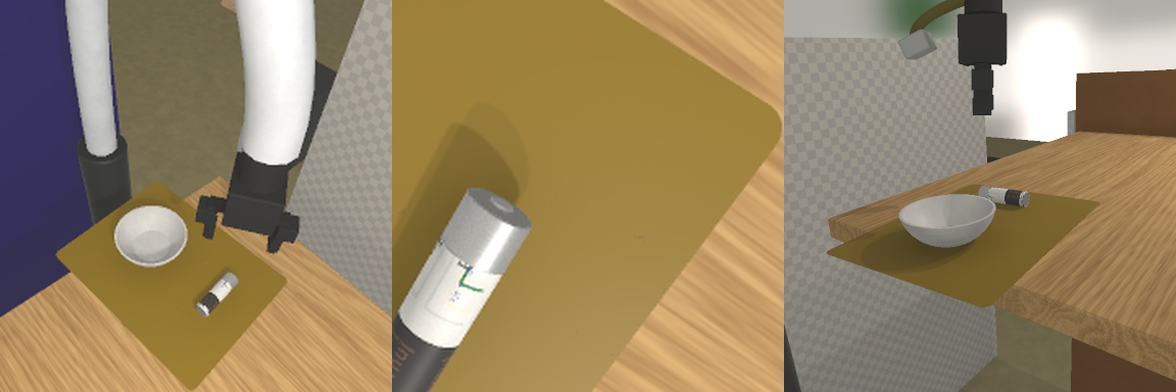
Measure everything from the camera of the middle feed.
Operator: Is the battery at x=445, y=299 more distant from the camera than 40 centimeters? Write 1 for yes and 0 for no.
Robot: 0
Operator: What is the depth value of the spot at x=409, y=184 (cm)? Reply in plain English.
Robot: It's 20.2 centimeters away.
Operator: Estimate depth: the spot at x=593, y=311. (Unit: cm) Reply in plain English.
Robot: Somewhere near 22.3 centimeters.
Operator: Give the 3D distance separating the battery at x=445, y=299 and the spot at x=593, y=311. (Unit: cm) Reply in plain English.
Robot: roughly 5.2 centimeters
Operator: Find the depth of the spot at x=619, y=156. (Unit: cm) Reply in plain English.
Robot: It's roughly 20.8 centimeters from the lens.
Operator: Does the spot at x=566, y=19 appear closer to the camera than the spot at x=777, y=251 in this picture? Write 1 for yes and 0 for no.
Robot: 1
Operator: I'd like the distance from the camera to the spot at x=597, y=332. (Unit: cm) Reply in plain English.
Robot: About 22.5 centimeters.
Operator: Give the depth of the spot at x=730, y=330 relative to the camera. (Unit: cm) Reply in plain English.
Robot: 23.1 centimeters, roughly.
